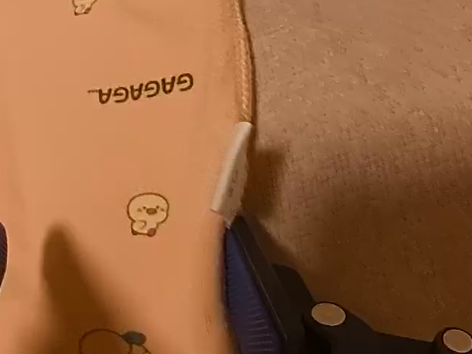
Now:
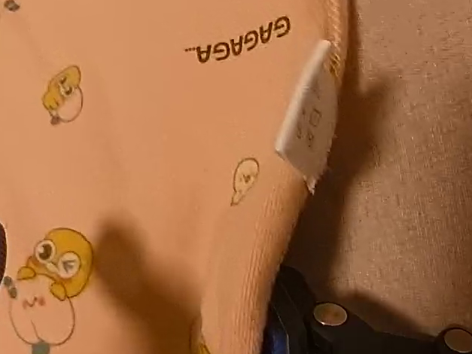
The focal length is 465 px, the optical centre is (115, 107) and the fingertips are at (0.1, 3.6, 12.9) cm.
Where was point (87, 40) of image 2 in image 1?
out of view
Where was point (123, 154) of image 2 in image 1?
[22, 180]
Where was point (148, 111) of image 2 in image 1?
[49, 143]
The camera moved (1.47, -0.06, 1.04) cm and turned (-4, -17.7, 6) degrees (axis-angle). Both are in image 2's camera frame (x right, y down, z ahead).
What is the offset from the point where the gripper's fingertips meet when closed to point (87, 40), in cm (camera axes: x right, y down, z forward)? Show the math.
In image 1: out of view, so can't triangulate
Depth ≈ 15.9 cm
Right of the camera = (x − centre x) × depth / focal length = (87 − 115) × 15.9 / 465 = -1.0 cm
Down from the camera = (y − centre y) × depth / focal length = (40 − 107) × 15.9 / 465 = -2.3 cm
From the fingertips = (right, down, depth) − fingertips = (-1.0, -2.3, 15.9) − (0.1, 3.6, 12.9) = (-1.1, -5.9, 3.0) cm
Between the fingers? no
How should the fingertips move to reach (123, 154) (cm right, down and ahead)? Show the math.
In image 1: (22, 180)
Lens distortion: small
Corrected for the turn = (22, 180) rotated by (4, 17.7, -6) degrees = (173, 148)
Parallax in x = 173 − 123 = 50 px
Pixels from centre = 173 − 115 = 58 px
Depth = (focal length × move right − pixels from centre × move ahead) / parallax = (465 × 1.47 − 58 × 1.04) / 50 = (683.55 − 60.32) / 50 = 623.23 / 50 = 12.5 cm
Right of the camera = (x − centre x) × depth / focal length = (123 − 115) × 12.5 / 465 = 0.2 cm
Down from the camera = (y − centre y) × depth / focal length = (154 − 107) × 12.5 / 465 = 1.3 cm
From the fingertips = (right, down, depth) − fingertips = (0.2, 1.3, 12.5) − (0.1, 3.6, 12.9) = (0.1, -2.3, -0.4) cm
Between the fingers? no
